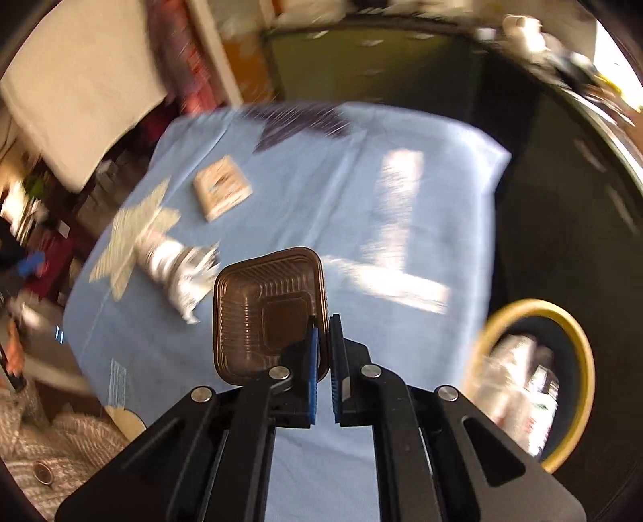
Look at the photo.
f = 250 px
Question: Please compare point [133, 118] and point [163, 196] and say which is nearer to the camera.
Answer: point [163, 196]

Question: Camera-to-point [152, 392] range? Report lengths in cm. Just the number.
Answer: 19.0

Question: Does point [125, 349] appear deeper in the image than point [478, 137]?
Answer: No

